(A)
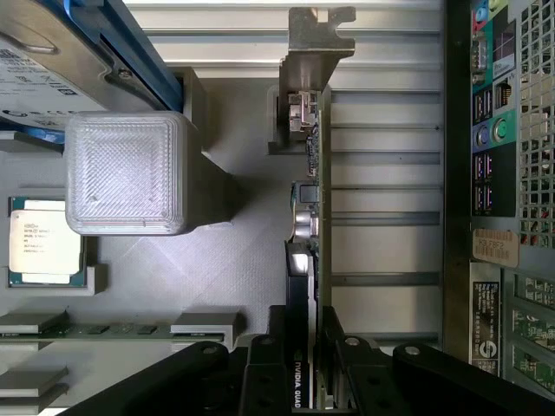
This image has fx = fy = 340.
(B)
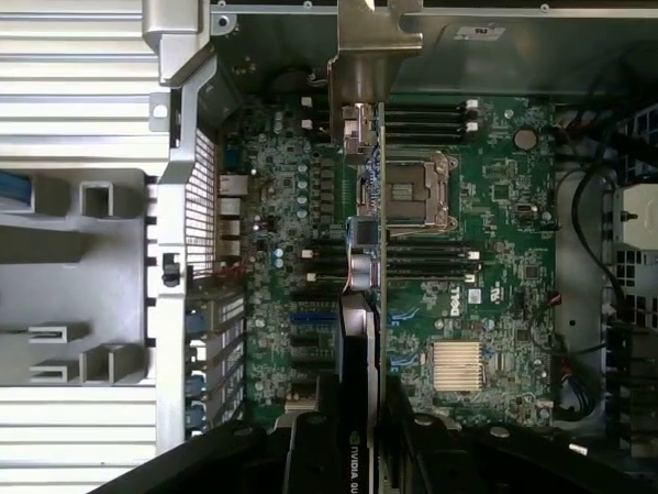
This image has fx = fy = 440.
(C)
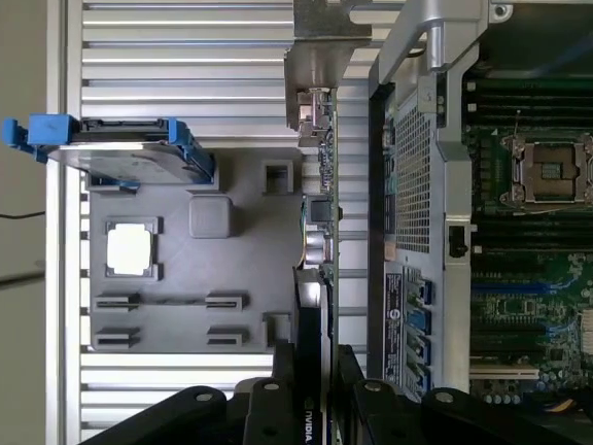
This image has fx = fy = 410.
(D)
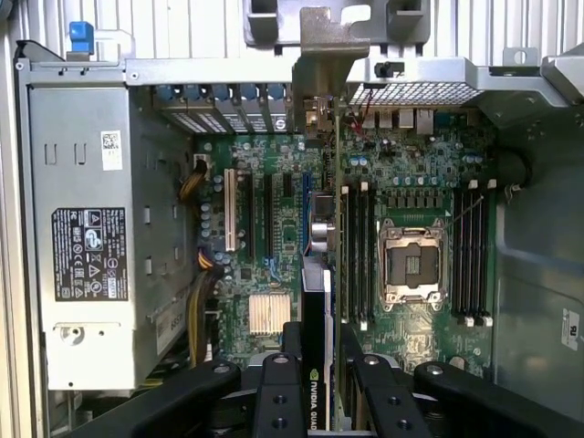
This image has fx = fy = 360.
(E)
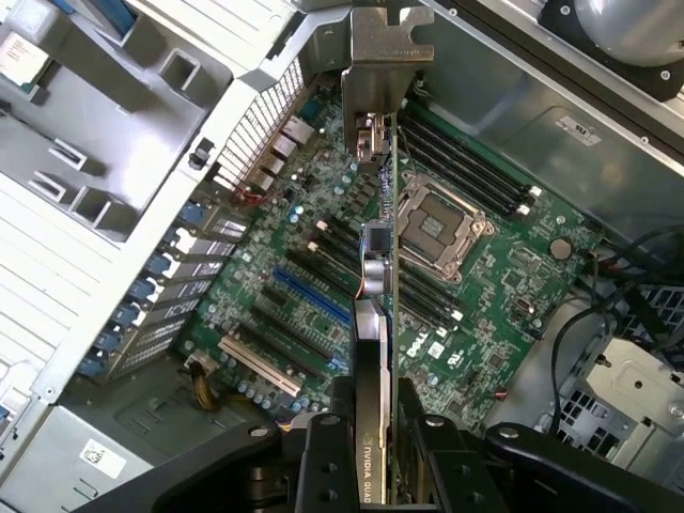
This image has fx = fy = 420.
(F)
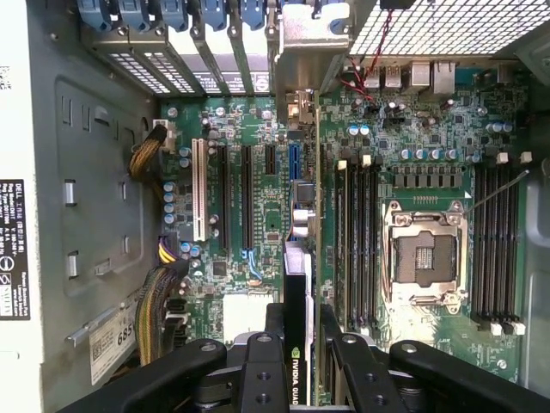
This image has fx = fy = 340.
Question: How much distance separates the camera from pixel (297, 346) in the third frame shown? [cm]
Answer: 15.0

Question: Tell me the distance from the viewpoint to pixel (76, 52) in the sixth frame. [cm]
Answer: 18.0

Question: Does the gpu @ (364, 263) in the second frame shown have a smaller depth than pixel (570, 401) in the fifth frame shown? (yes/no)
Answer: Yes.

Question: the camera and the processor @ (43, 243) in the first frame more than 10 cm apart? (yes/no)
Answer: Yes.

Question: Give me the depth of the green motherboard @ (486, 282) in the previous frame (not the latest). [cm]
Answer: 39.8

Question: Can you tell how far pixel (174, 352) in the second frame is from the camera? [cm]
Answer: 24.8

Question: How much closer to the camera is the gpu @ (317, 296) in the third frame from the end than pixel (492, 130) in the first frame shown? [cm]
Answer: 4.6

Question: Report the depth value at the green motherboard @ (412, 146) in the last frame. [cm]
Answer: 29.4

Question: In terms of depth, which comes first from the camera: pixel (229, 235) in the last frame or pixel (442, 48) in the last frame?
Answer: pixel (442, 48) in the last frame

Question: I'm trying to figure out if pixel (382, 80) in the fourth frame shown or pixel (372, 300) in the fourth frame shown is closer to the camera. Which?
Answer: pixel (382, 80) in the fourth frame shown

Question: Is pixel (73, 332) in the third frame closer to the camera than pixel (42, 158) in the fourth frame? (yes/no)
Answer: No.

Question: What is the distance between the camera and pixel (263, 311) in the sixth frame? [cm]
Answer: 30.0

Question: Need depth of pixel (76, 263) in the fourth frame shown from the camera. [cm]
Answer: 24.5

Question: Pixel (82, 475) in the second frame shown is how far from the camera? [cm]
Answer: 41.8

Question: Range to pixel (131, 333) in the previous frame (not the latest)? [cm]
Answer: 28.9

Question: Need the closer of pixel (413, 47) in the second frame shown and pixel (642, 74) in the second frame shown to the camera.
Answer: pixel (413, 47) in the second frame shown

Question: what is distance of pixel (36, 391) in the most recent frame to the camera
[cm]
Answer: 16.0

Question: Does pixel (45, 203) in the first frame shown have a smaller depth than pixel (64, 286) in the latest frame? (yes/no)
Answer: No.

